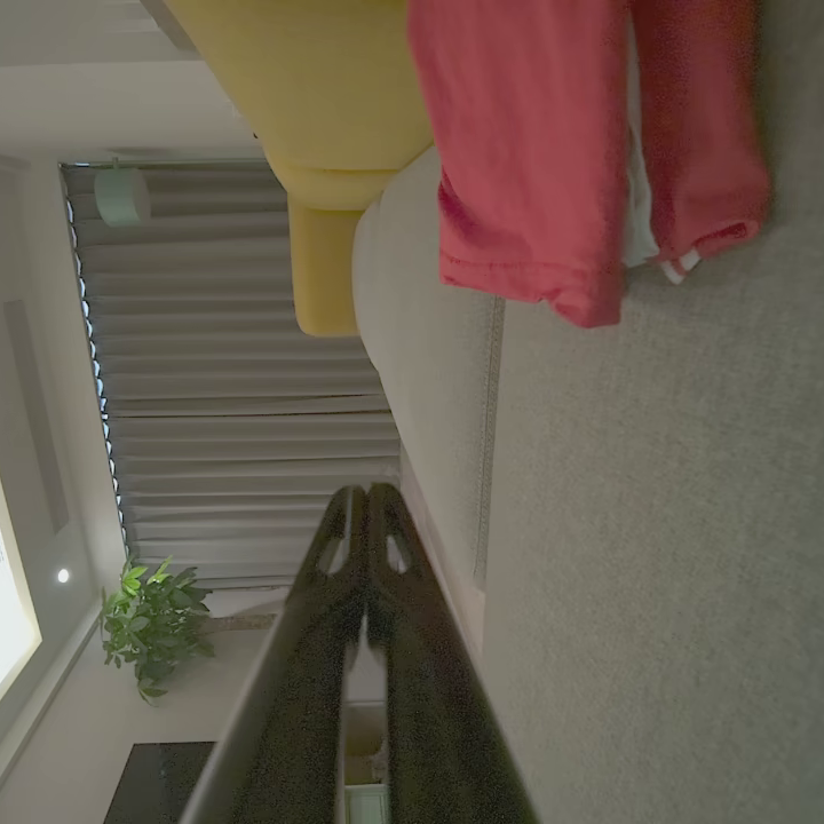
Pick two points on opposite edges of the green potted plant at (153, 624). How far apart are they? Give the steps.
Physical size ≈ 69.5 cm
Opposite edges: (106, 663), (199, 588)
Apparent size = sqrt((199 - 106)^2 + (663 - 588)^2) = 119 px
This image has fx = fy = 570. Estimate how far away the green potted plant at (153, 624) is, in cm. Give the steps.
Depth = focal length * physical size / apparent size = 570 * 69.5 / 119 = 332.9 cm
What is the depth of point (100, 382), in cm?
360.9
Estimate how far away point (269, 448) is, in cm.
382.2
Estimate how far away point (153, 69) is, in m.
1.557
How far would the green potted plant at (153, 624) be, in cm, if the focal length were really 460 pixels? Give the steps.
Depth = focal length * physical size / apparent size = 460 * 69.5 / 119 = 268.7 cm
